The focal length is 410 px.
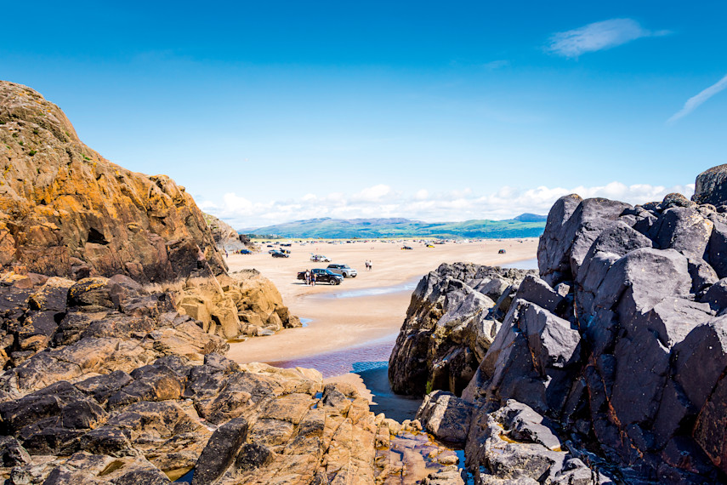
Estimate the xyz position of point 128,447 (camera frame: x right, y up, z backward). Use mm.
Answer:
(-5012, -4386, -8758)

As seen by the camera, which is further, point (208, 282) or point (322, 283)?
point (322, 283)

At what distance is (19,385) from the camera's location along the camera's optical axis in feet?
33.9

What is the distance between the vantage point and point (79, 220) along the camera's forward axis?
1839 centimetres

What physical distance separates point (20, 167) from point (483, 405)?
20.3 metres

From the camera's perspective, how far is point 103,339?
1272 centimetres

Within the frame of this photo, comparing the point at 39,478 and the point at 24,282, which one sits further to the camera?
the point at 24,282

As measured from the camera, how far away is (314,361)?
64.7 ft

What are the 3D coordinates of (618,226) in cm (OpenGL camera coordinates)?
(653, 40, -1050)

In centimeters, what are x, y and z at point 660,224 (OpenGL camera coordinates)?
(755, 47, -1044)

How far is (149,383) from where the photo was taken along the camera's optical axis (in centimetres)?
1074

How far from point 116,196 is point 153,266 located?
12.8 feet

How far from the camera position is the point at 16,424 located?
8633 mm

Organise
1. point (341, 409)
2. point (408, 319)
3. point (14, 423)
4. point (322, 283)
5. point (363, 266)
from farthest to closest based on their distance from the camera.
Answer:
point (363, 266)
point (322, 283)
point (408, 319)
point (341, 409)
point (14, 423)

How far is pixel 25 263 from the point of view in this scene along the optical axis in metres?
16.2

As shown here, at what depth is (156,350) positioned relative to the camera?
1361cm

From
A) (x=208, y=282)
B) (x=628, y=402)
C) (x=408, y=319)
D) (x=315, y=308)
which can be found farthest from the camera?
(x=315, y=308)

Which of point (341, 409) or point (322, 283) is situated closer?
point (341, 409)

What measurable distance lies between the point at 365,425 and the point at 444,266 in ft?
61.3

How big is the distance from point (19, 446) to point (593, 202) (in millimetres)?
15069

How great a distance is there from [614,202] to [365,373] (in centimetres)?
1172

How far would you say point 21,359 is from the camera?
12156mm

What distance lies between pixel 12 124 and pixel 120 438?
16986mm
